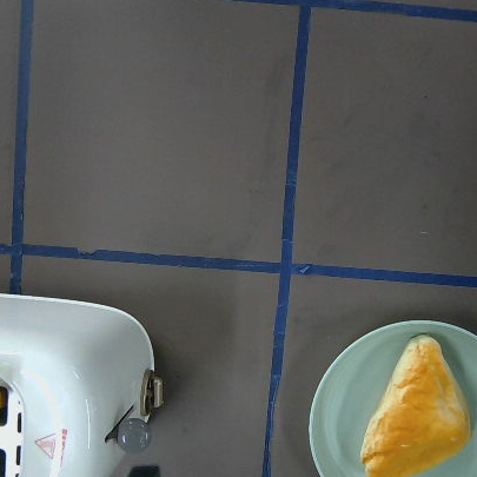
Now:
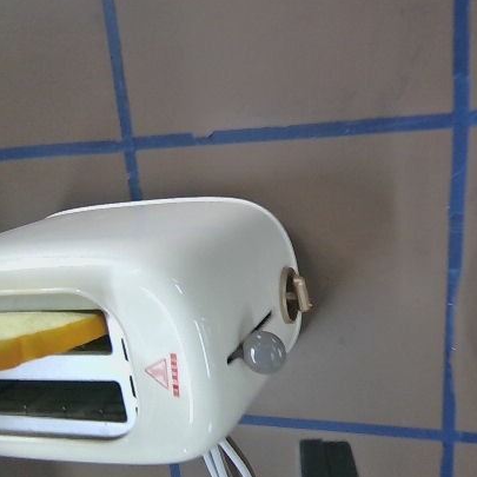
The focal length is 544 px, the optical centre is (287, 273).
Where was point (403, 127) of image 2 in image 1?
[247, 268]
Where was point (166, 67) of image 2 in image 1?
[64, 196]
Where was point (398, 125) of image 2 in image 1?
[244, 266]
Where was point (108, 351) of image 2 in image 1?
[2, 423]
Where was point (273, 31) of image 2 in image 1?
[158, 185]
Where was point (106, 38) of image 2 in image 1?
[14, 164]
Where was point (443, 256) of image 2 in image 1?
[268, 365]
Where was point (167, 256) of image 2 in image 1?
[67, 348]
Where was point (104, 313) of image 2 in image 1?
[7, 390]
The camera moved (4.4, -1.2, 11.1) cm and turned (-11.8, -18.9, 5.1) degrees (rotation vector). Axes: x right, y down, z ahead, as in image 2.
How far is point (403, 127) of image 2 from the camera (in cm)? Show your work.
Same point in image 1: (247, 268)
Lens distortion: small
Without the rotation = (247, 268) rotated by (11.8, 18.9, -5.1) degrees = (426, 147)
Parallax in x = 426 - 403 = 23 px
Pixels from centre = 426 - 287 = 139 px
Depth = (focal length · move right - pixels from centre · move ahead) / parallax = (544 · 4.4 - 139 · 11.1) / 23 = (2393.6 - 1542.9) / 23 = 850.7 / 23 = 37.0 cm
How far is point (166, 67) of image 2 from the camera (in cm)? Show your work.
Same point in image 1: (64, 196)
Lens distortion: small
Without the rotation = (64, 196) rotated by (11.8, 18.9, -5.1) degrees = (239, 99)
Parallax in x = 239 - 166 = 73 px
Pixels from centre = 239 - 287 = -48 px
Depth = (focal length · move right - pixels from centre · move ahead) / parallax = (544 · 4.4 - (-48) · 11.1) / 73 = (2393.6 - (-532.8)) / 73 = 2926.4 / 73 = 40.1 cm
